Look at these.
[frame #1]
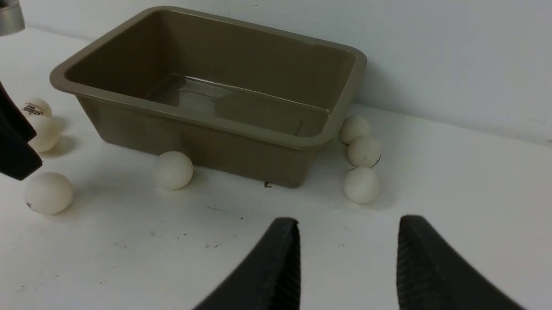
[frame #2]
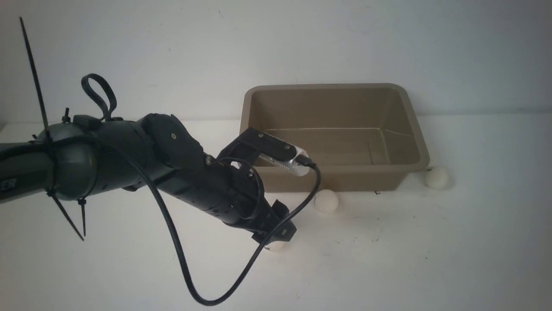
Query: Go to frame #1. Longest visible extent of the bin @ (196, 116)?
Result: 12.5 in
